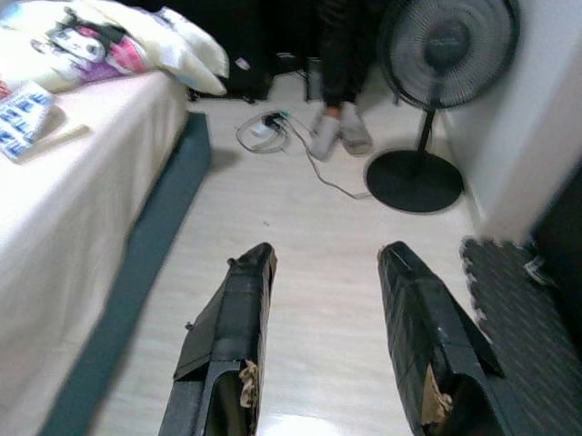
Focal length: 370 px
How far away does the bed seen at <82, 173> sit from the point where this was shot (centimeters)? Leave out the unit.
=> 67.2
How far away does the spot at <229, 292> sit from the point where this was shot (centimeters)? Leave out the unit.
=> 7.7
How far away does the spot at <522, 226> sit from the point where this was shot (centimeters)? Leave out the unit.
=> 99.4
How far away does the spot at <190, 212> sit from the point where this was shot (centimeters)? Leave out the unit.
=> 119.2
